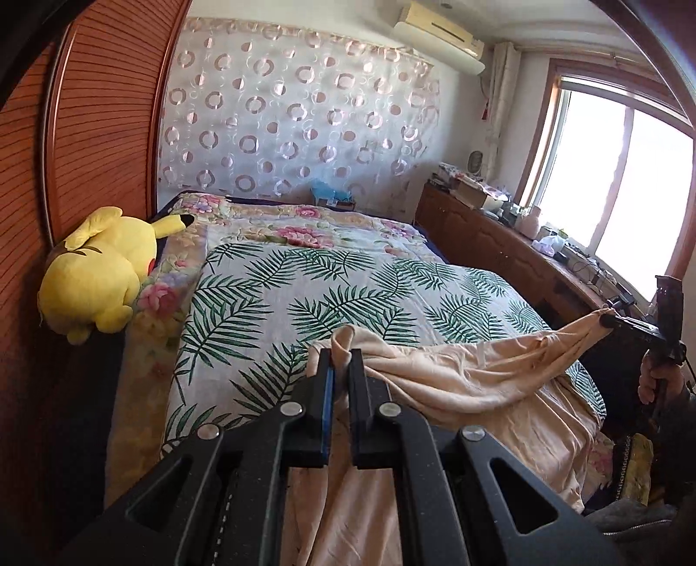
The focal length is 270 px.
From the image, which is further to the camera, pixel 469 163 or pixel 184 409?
pixel 469 163

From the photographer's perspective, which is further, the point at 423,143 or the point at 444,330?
the point at 423,143

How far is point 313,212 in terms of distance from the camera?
1.35 metres

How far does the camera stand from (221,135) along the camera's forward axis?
4.995 feet

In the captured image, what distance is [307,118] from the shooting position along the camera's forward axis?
1.62m

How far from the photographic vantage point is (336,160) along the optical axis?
186.4cm

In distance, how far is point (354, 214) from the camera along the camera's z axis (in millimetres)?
1443

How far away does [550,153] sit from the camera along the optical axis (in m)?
1.36

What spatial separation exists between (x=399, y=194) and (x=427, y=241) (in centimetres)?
77.6

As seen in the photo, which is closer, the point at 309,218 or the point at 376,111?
the point at 309,218

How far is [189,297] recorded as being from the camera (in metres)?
0.58

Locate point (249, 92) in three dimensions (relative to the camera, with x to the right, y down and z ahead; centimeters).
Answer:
(-62.9, -137.2, 139.4)

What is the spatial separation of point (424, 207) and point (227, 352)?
2.21m

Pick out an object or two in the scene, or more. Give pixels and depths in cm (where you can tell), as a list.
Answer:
- leaf-print sheet [331, 296]: 35.2 cm
- plush toy [100, 283]

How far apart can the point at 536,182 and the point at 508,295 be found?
1720 millimetres

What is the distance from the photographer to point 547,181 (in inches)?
56.89

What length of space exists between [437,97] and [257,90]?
1415 mm

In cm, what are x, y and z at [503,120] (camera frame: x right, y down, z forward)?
(133.3, -140.5, 156.4)
